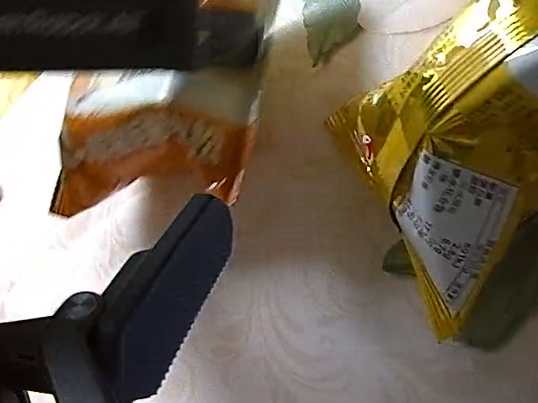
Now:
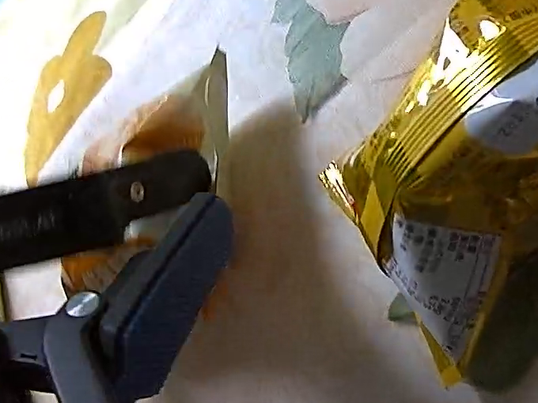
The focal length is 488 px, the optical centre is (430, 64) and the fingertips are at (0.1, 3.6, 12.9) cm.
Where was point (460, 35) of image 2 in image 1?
out of view
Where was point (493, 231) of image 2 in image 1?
[510, 182]
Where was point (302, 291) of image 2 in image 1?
[293, 235]
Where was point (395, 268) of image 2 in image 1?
[408, 209]
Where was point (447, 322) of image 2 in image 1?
[455, 268]
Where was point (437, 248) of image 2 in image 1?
[458, 189]
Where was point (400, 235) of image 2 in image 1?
[424, 173]
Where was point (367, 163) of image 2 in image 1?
[395, 100]
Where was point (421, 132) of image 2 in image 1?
[461, 70]
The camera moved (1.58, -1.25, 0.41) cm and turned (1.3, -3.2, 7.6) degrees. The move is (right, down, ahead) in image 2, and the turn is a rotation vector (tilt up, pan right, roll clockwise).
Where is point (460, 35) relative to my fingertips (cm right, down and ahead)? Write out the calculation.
Same point in image 1: out of view, so can't triangulate
Depth ≈ 11.0 cm
Right of the camera = (x − centre x) × depth ÷ focal length = (460 − 430) × 11.0 ÷ 488 = 0.7 cm
Down from the camera = (y − centre y) × depth ÷ focal length = (35 − 64) × 11.0 ÷ 488 = -0.7 cm
Offset = (right, down, depth) − fingertips = (0.7, -0.7, 11.0) − (0.1, 3.6, 12.9) = (0.6, -4.3, -1.9) cm
Is that point where the fingertips would close? no
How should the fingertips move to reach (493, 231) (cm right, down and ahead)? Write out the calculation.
Same point in image 1: (510, 182)
Lens distortion: small
Without the rotation = (510, 182) rotated by (-1.3, 3.2, -7.6) degrees = (555, 182)
Parallax in x = 555 − 493 = 62 px
Pixels from centre = 555 − 430 = 125 px
Depth = (focal length × move right − pixels from centre × move ahead) ÷ parallax = (488 × 1.58 − 125 × 0.41) ÷ 62 = (771.04 − 51.25) ÷ 62 = 719.79 ÷ 62 = 11.6 cm
Right of the camera ≈ 1.6 cm
Down from the camera ≈ 4.2 cm
Offset = (right, down, depth) − fingertips = (1.6, 4.2, 11.6) − (0.1, 3.6, 12.9) = (1.5, 0.6, -1.3) cm
Is that point where the fingertips would close? yes
